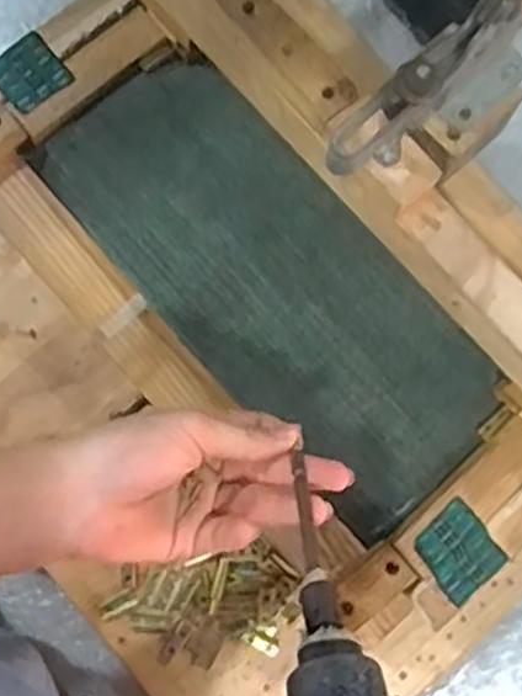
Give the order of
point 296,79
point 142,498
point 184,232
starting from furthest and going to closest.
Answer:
point 184,232 → point 296,79 → point 142,498

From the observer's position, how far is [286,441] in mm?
455

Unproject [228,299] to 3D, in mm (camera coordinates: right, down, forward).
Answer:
(-23, -33, 575)

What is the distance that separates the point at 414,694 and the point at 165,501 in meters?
0.263

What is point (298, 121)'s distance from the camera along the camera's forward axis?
531 millimetres

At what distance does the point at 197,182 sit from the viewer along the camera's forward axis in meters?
0.595

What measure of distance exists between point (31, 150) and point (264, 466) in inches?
11.73

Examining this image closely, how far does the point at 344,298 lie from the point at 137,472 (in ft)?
0.696

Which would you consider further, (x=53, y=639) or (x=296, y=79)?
(x=53, y=639)

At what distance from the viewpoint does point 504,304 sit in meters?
0.512

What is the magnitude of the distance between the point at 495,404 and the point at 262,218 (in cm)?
20.8

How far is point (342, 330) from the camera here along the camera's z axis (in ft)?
1.856

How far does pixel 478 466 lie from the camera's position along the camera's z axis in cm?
56.3

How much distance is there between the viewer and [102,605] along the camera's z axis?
59.6 cm

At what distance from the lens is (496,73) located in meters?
0.529

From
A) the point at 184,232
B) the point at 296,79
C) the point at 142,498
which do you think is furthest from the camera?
the point at 184,232

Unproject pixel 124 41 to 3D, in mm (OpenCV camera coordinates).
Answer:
(-100, -225, 605)

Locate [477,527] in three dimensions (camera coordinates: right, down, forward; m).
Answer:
(0.144, 0.120, 0.555)

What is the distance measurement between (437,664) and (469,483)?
0.446 ft

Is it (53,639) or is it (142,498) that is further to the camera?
(53,639)

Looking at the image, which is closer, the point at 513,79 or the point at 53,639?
the point at 513,79

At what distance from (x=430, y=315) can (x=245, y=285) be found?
13.0 cm

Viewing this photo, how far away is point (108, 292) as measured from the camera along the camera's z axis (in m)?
0.613
